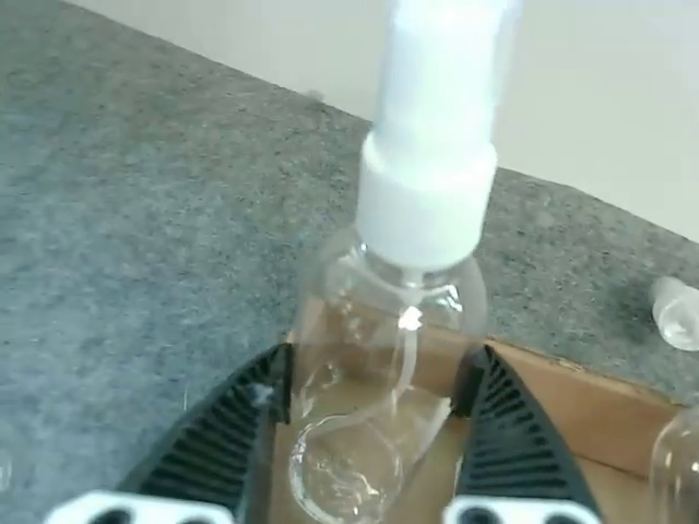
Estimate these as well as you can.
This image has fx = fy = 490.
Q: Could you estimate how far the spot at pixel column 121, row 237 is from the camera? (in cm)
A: Its depth is about 21.9cm.
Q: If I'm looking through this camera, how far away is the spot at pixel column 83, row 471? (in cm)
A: Roughly 15.1cm.
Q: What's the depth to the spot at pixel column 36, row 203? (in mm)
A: 225mm.
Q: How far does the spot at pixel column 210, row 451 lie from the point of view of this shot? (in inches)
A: The spot at pixel column 210, row 451 sits about 3.3in away.
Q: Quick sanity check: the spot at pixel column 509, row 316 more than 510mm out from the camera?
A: No.
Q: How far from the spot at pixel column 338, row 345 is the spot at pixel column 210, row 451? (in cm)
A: Around 3.3cm.
